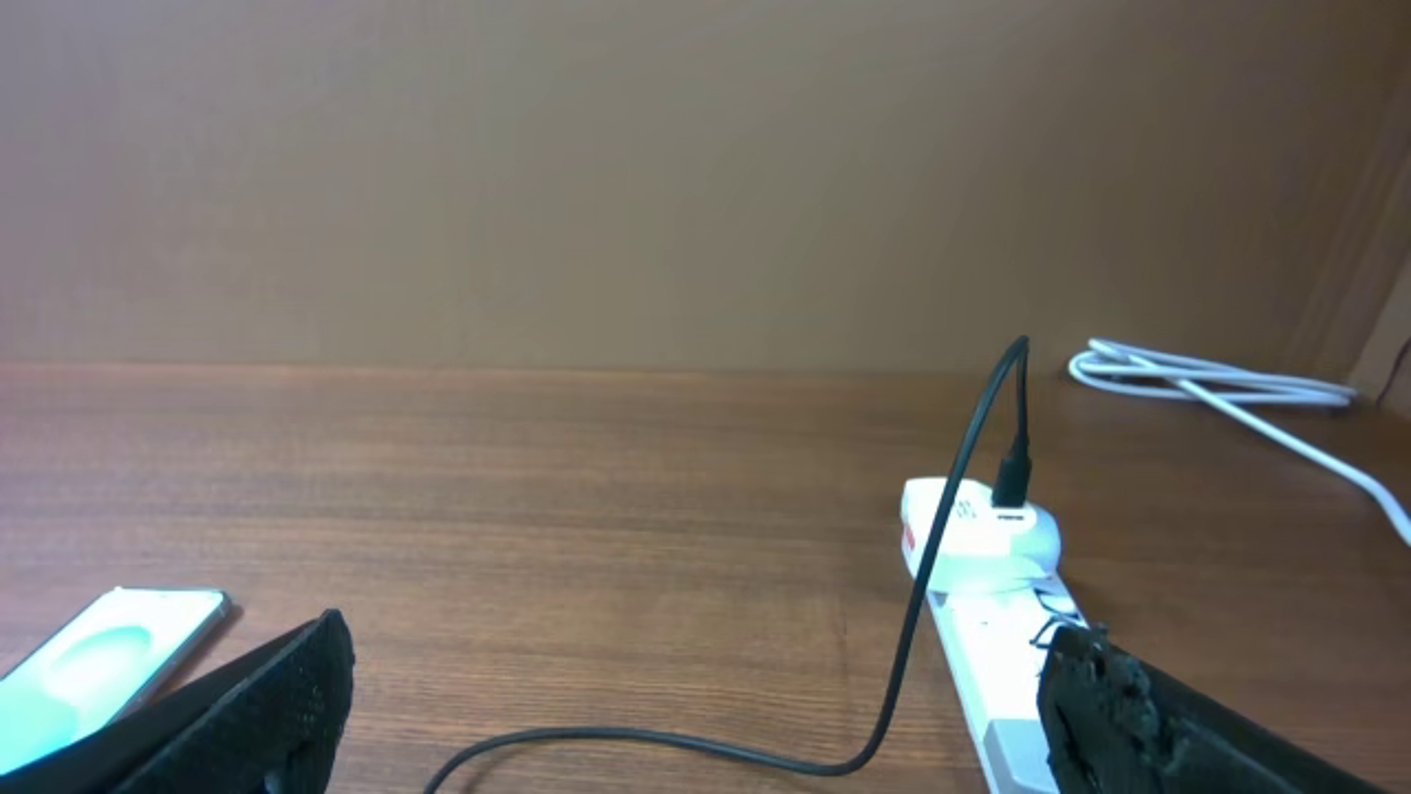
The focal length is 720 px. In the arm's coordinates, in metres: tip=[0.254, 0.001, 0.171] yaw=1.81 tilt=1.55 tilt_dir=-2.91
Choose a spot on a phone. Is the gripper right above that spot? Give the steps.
Phone: pixel (111, 658)
Spot straight below the gripper: below the image
Error right in the image ≈ -0.269 m
Error up in the image ≈ 0.170 m
Image right, in the arm's axes = (cos(yaw), sin(yaw)) = (cos(1.81), sin(1.81)) = (-0.237, 0.972)
Image up, in the arm's axes = (-sin(yaw), cos(yaw)) = (-0.972, -0.237)
Move = error right × image right + error up × image up = -0.269 × (-0.237, 0.972) + 0.170 × (-0.972, -0.237) = (-0.101, -0.302) m
New position = tip + move = (0.254, 0.001) + (-0.101, -0.302) = (0.153, -0.301) m
Length of the move = √((-0.101)² + (-0.302)²) = 0.318 m
Lined up (within 0.02 m)? 0.318 ≥ 0.02, so no
